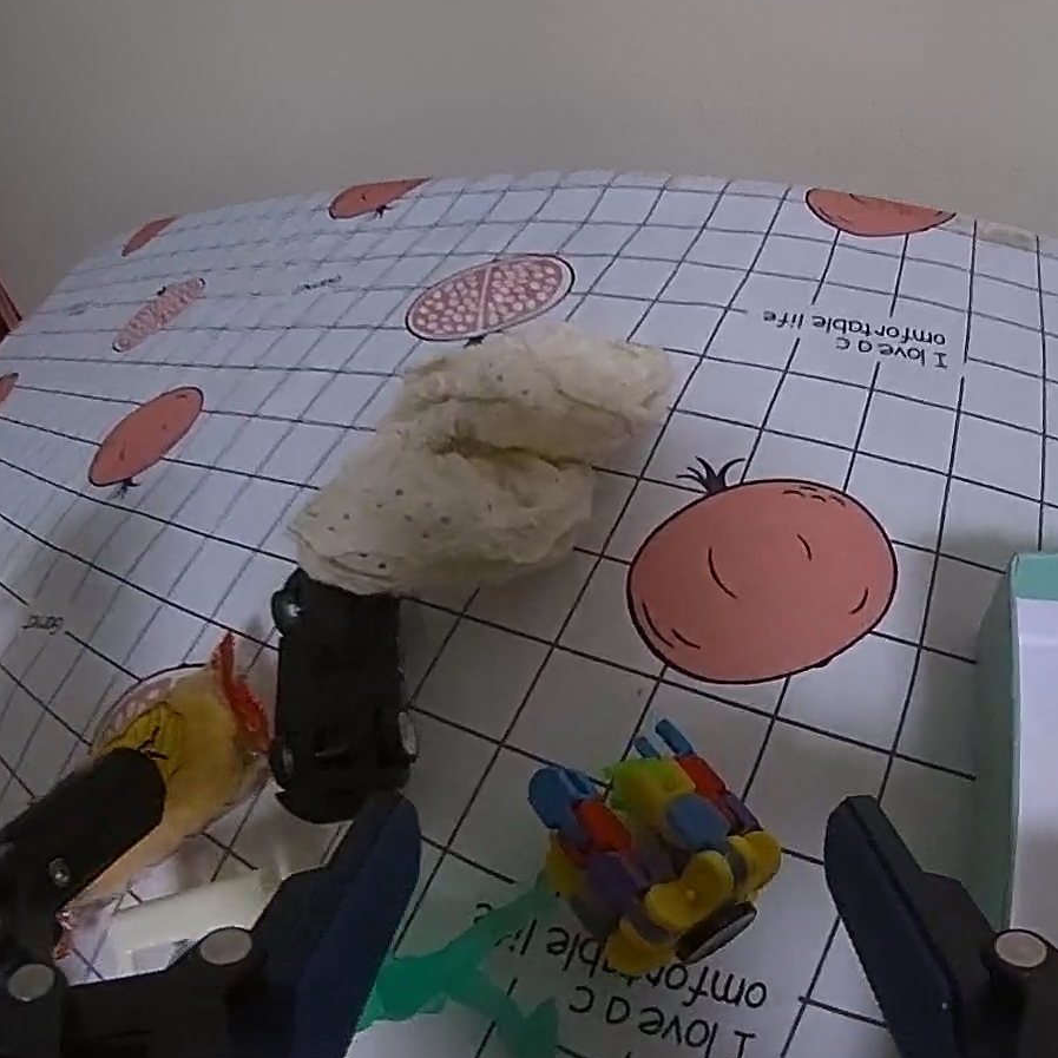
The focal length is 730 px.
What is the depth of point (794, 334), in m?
0.234
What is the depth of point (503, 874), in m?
0.155
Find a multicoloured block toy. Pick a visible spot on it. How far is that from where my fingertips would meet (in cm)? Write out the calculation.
Where the fingertips would meet: at (622, 810), depth: about 12.9 cm
Multicoloured block toy: at (656, 858), depth: about 11.9 cm
Forward = object depth - fingertip depth = 11.9 - 12.9 = -1.0 cm
Right of the fingertips: about 0.6 cm
Down from the fingertips: about 0.6 cm
Distance = sqrt(forward^2 + right^2 + down^2) = sqrt((-1.0)^2 + 0.6^2 + 0.6^2) = 1.3 cm
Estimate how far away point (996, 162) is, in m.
0.249
